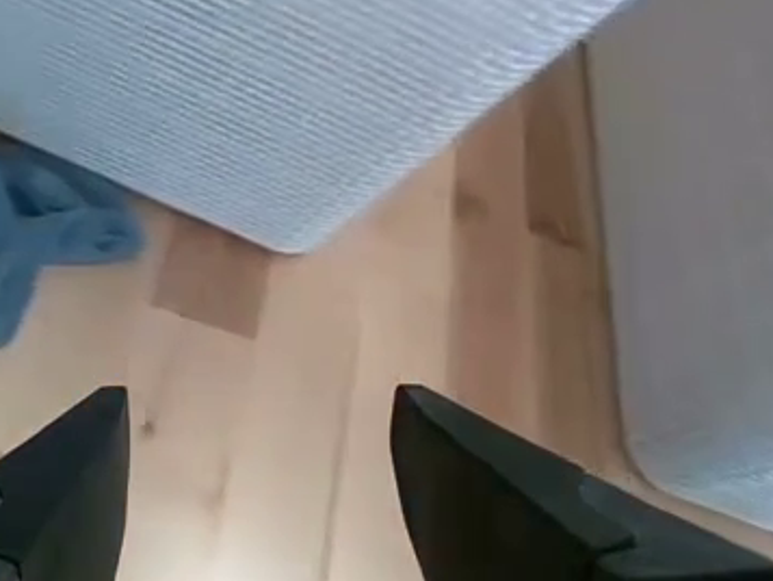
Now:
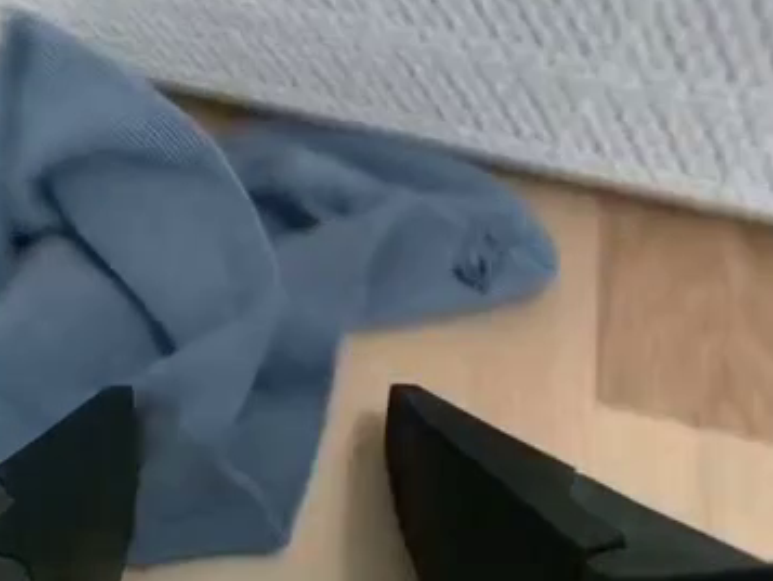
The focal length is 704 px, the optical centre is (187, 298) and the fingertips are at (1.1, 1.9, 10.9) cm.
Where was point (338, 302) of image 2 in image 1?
[42, 251]
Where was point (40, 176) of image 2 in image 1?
out of view
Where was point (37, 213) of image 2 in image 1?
out of view
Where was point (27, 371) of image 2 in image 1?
out of view
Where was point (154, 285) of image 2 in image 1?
out of view
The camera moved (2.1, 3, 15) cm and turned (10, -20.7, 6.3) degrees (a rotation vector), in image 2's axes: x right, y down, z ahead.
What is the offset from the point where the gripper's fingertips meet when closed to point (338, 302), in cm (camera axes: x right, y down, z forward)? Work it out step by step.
Match in image 1: (42, 251)
Lens distortion: small
Corrected for the turn = (42, 251) rotated by (-10, 20.7, -6.3) degrees = (302, 377)
Disparity in y = 377 - 302 = 75 px
Pixels from centre = 377 - 298 = 79 px
Depth = (focal length * move down - pixels from centre * move ahead) / disparity = (704 * 3 - 79 * 15) / 75 = (2112 - 1185) / 75 = 927 / 75 = 12.4 cm
Right of the camera = (x - centre x) * depth / focal length = (338 - 187) * 12.4 / 704 = 2.7 cm
Down from the camera = (y - centre y) * depth / focal length = (302 - 298) * 12.4 / 704 = 0.1 cm
From the fingertips = (right, down, depth) - fingertips = (2.7, 0.1, 12.4) - (1.1, 1.9, 10.9) = (1.6, -1.8, 1.5) cm
Is that point where the fingertips would close? no
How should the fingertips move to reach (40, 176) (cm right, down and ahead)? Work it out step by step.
Match in image 1: out of view, so can't triangulate
Depth ~ 12.0 cm
Right of the camera = (x - centre x) * depth / focal length = (40 - 187) * 12.0 / 704 = -2.5 cm
Down from the camera = (y - centre y) * depth / focal length = (176 - 298) * 12.0 / 704 = -2.1 cm
From the fingertips = (right, down, depth) - fingertips = (-2.5, -2.1, 12.0) - (1.1, 1.9, 10.9) = (-3.6, -4.0, 1.1) cm
Is that point where the fingertips would close? no
